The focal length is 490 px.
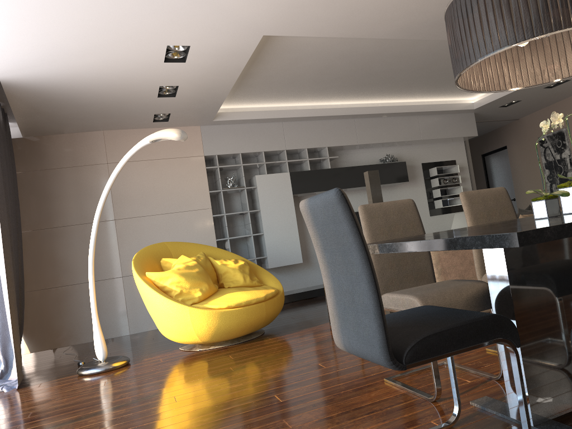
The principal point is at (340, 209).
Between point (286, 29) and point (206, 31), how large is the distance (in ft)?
2.04

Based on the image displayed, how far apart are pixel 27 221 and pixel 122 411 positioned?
153 inches

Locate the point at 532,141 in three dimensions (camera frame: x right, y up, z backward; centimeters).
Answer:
(365, 130, -933)

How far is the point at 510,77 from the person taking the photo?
7.46 feet

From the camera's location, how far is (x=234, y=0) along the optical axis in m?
3.35

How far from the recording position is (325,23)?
3924mm

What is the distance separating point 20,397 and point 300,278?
4068 mm

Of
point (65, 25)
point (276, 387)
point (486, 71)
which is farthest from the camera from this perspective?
point (65, 25)

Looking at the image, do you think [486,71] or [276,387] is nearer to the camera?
[486,71]

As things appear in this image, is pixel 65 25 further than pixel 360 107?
No

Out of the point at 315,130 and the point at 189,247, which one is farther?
the point at 315,130

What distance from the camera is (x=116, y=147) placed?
19.8 ft

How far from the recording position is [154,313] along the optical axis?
4062 millimetres

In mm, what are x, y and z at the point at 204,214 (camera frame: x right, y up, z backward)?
(-1764, -67, -6377)

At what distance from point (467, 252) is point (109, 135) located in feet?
15.0

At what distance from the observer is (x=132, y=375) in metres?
3.73

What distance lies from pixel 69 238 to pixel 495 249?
17.9 ft

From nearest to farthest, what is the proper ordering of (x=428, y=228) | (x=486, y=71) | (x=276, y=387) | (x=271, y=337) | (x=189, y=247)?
(x=486, y=71) < (x=276, y=387) < (x=271, y=337) < (x=189, y=247) < (x=428, y=228)

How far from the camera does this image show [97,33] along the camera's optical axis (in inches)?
139

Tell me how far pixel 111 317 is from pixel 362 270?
209 inches

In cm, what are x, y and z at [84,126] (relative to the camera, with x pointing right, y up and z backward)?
(-297, 97, -572)

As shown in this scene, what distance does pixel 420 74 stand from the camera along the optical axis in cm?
631

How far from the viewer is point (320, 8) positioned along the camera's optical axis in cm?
366
